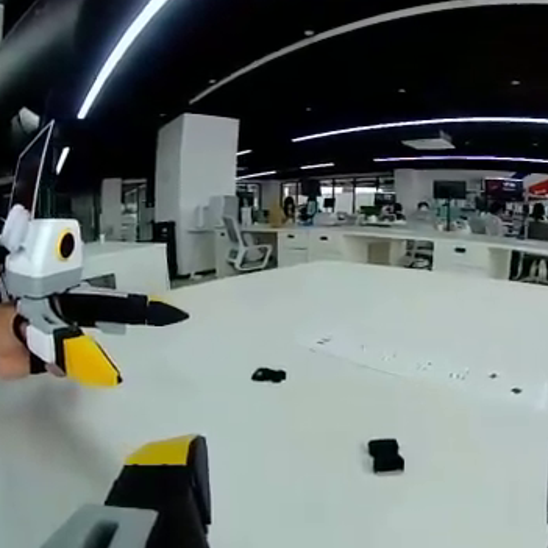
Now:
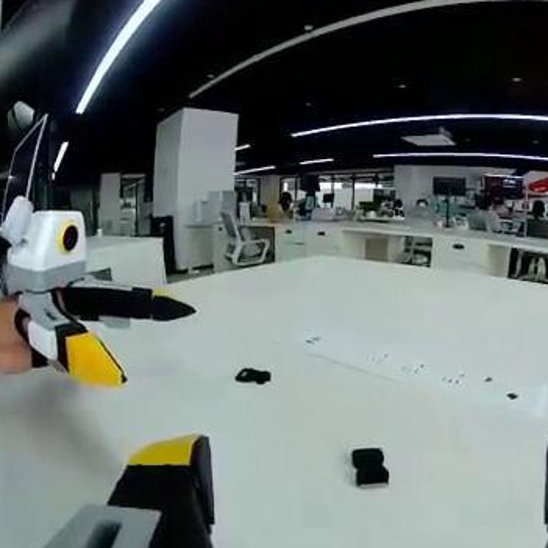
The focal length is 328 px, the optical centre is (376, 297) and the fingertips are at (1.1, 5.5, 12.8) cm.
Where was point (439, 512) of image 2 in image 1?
[449, 497]
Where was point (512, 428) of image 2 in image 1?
[517, 421]
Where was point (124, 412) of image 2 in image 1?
[122, 415]
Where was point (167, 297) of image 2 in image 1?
[163, 303]
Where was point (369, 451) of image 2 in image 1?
[384, 442]
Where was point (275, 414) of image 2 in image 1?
[286, 411]
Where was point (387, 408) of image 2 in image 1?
[398, 403]
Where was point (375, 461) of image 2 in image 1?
[391, 450]
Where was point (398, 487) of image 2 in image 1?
[410, 476]
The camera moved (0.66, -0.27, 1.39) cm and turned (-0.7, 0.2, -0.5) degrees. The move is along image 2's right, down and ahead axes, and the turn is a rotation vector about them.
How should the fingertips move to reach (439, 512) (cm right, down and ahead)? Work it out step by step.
Same point in image 1: (449, 497)
Lens distortion: too large to triangulate
Depth by eye ≈ 14.8 cm
Right of the camera ≈ 3.4 cm
Down from the camera ≈ 11.7 cm
Offset = (right, down, depth) - fingertips = (3.4, 11.7, 14.8) - (1.1, 5.5, 12.8) = (2.3, 6.2, 2.0) cm
Between the fingers? no
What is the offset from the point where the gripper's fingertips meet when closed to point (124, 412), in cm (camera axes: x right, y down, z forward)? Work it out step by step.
Same point in image 1: (122, 415)
Lens distortion: too large to triangulate
Depth by eye ≈ 20.1 cm
Right of the camera ≈ -21.1 cm
Down from the camera ≈ 9.7 cm
Offset = (right, down, depth) - fingertips = (-21.1, 9.7, 20.1) - (1.1, 5.5, 12.8) = (-22.2, 4.2, 7.3) cm
Between the fingers? no
